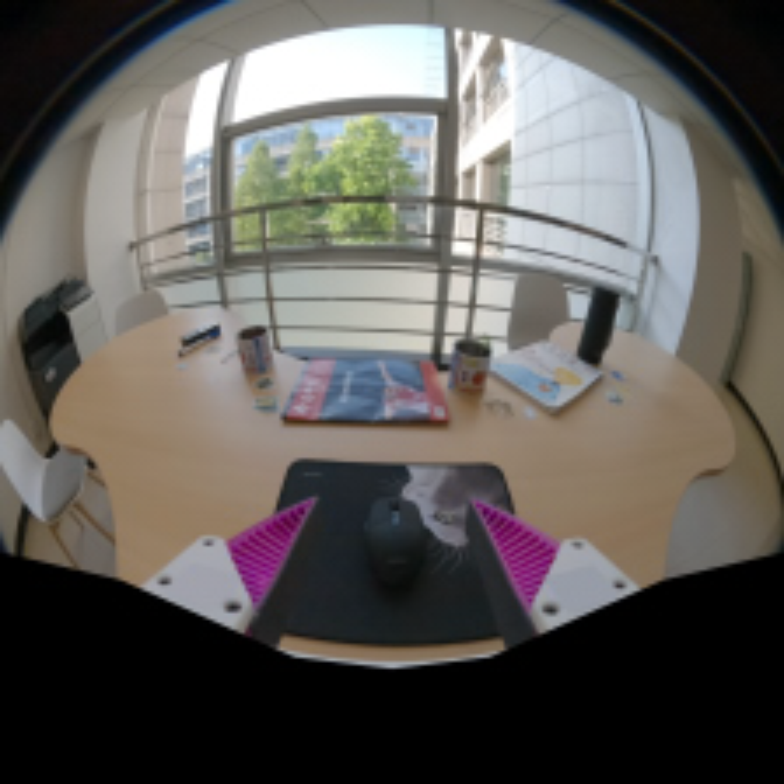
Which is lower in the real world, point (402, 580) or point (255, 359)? point (402, 580)
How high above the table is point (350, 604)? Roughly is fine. 0 millimeters
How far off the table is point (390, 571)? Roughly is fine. 28 millimeters
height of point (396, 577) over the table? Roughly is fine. 23 millimeters
